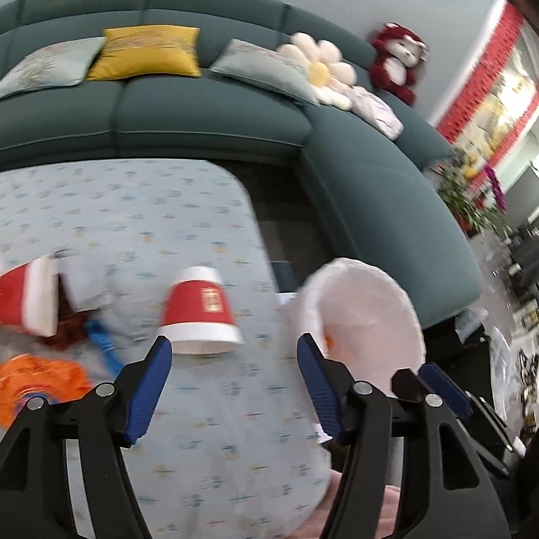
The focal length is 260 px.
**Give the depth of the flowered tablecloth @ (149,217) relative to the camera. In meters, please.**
The depth is 0.338 m.

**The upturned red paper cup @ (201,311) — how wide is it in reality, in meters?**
0.077 m

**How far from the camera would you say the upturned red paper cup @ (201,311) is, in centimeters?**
About 24.5 cm from the camera.

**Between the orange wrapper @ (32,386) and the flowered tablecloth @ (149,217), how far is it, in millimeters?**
Best guess: 261 mm.

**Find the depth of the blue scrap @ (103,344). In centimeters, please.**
About 22.4 cm from the camera.

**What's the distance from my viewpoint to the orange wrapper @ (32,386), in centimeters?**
Estimated at 17.5 cm.

